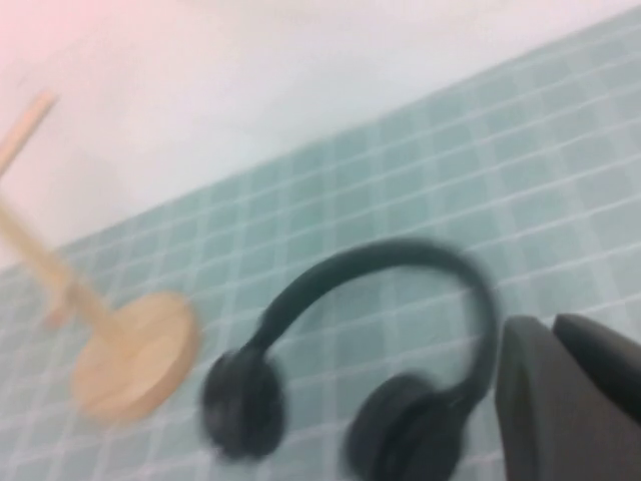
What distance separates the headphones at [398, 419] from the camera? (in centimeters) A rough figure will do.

That's 34 centimeters.

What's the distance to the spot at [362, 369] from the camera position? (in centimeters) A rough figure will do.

Somewhere near 46 centimeters.

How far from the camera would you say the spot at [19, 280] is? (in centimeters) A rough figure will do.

Looks like 77 centimeters.

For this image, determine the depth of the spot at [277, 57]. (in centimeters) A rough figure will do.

It's roughly 65 centimeters from the lens.

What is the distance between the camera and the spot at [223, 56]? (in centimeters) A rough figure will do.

Depth: 64 centimeters.

